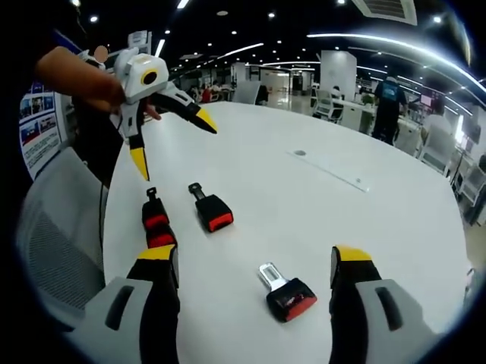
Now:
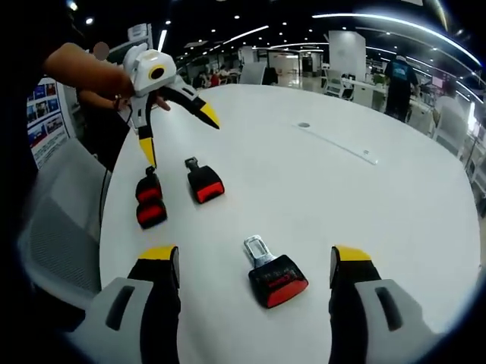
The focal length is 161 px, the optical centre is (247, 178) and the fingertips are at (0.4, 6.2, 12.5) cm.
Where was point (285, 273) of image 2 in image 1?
[297, 293]
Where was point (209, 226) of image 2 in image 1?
[222, 255]
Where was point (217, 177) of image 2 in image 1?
[226, 206]
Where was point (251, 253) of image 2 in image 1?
[266, 278]
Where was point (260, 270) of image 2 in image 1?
[275, 292]
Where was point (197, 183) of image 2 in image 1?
[205, 211]
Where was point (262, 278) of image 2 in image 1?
[278, 299]
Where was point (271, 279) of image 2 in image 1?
[285, 298]
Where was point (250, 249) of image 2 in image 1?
[265, 275]
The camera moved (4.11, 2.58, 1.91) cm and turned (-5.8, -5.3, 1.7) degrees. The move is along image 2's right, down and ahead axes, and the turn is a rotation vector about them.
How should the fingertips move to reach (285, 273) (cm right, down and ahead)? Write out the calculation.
Match in image 1: (297, 293)
Lens distortion: too large to triangulate
Depth ~ 13.4 cm
Right of the camera ~ 3.7 cm
Down from the camera ~ 9.3 cm
From the fingertips = (right, down, depth) - fingertips = (3.7, 9.3, 13.4) - (0.4, 6.2, 12.5) = (3.3, 3.1, 0.9) cm
Between the fingers? no
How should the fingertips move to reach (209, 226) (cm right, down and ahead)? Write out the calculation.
Match in image 1: (222, 255)
Lens distortion: small
Corrected for the turn = (222, 255) rotated by (5.8, 5.3, -1.7) degrees = (240, 236)
Disparity in x = 240 - 209 = 31 px
Pixels from centre = 240 - 247 = -7 px
Depth = (focal length * move right - pixels from centre * move ahead) / disparity = (161 * 4.11 - (-7) * 1.91) / 31 = (661.71 - (-13.37)) / 31 = 675.08 / 31 = 21.8 cm
Right of the camera ~ -5.5 cm
Down from the camera ~ 6.9 cm
From the fingertips = (right, down, depth) - fingertips = (-5.5, 6.9, 21.8) - (0.4, 6.2, 12.5) = (-5.9, 0.7, 9.3) cm
Between the fingers? no
